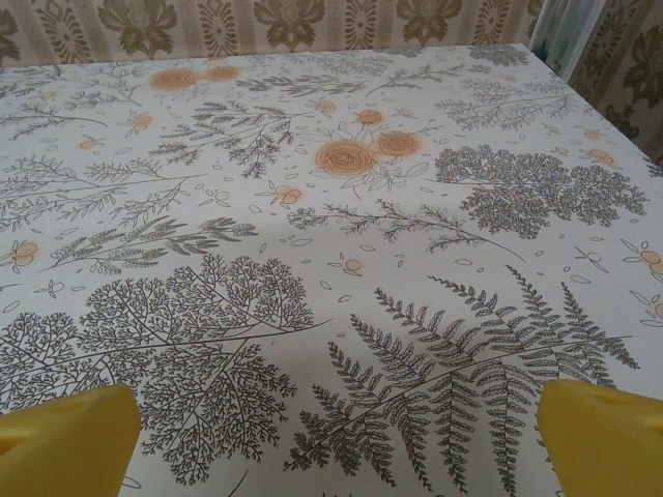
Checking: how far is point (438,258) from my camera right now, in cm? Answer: The depth is 21.7cm.
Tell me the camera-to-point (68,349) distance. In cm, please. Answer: Point (68,349) sits about 17.8cm away.
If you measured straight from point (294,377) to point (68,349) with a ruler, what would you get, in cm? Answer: Roughly 10.2cm in a straight line.
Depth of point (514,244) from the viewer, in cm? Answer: Around 22.4cm.
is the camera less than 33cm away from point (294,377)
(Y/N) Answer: Y
